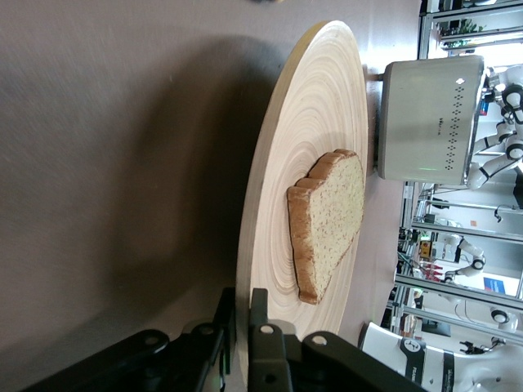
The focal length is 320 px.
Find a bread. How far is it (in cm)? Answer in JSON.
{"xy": [327, 220], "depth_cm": 26.9}
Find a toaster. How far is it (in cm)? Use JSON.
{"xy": [425, 122], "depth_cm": 60.4}
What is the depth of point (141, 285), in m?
0.166
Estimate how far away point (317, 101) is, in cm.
24.4
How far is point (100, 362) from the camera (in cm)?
9.8
